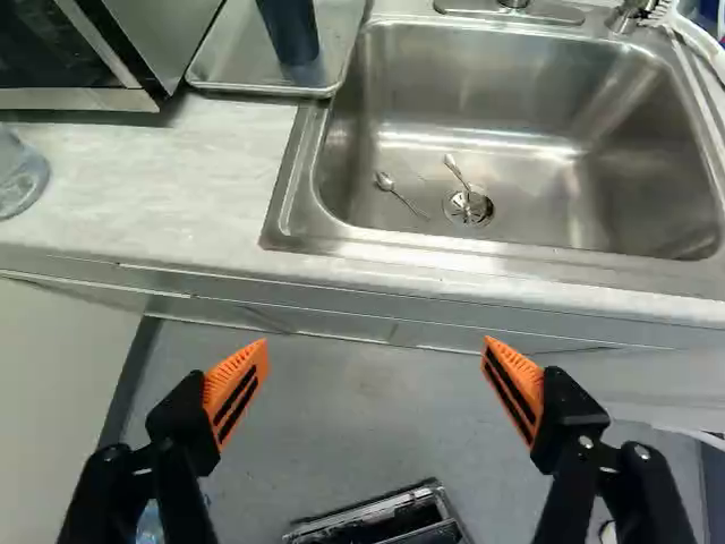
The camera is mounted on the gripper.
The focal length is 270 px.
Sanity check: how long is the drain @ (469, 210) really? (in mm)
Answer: 104 millimeters
